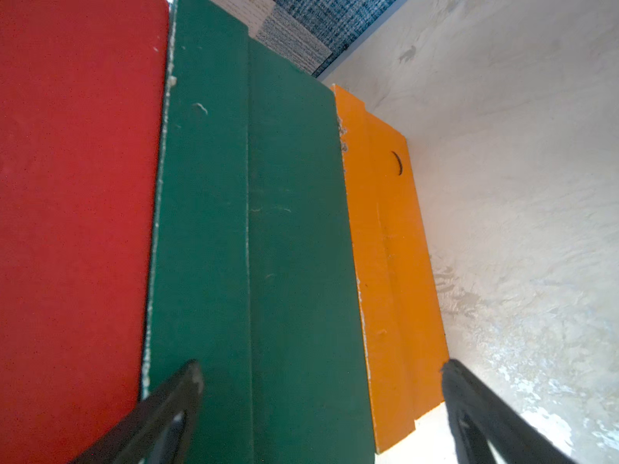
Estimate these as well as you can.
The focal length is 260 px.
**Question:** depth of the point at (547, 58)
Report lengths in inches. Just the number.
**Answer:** 7.8

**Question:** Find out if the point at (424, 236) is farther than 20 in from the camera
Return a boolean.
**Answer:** False

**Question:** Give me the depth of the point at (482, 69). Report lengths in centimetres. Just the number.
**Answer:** 23.6

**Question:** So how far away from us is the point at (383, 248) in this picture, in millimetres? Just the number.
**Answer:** 204

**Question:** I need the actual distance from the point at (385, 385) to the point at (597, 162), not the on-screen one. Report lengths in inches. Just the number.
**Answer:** 8.1

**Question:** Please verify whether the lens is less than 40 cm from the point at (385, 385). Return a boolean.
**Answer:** True

